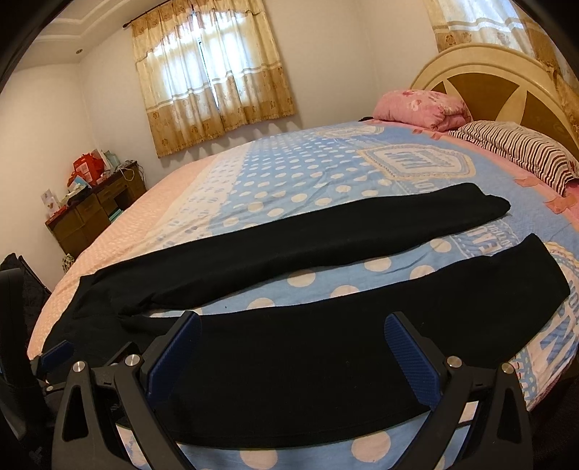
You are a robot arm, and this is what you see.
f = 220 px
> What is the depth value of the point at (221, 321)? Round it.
23 centimetres
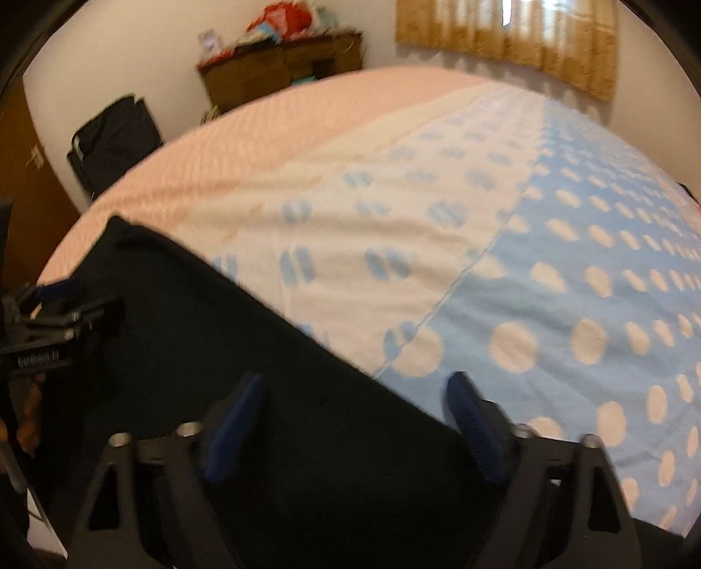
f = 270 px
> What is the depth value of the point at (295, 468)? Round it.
12 centimetres
